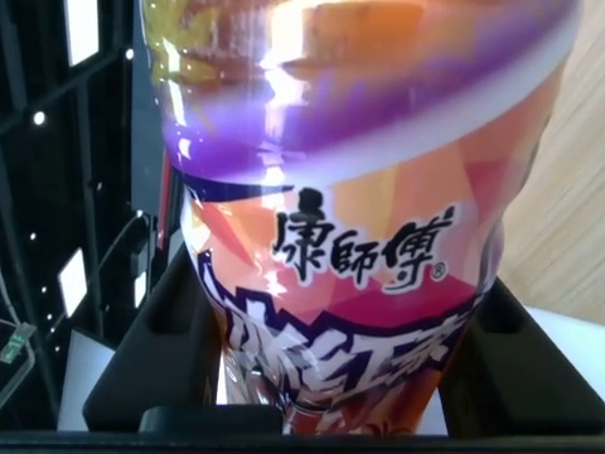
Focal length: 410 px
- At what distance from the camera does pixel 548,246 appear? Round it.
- ~25 centimeters
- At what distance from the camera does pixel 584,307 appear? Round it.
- ~21 centimeters
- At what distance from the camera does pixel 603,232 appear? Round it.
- ~21 centimeters
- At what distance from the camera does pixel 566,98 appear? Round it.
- ~27 centimeters
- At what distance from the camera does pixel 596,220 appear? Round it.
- ~21 centimeters
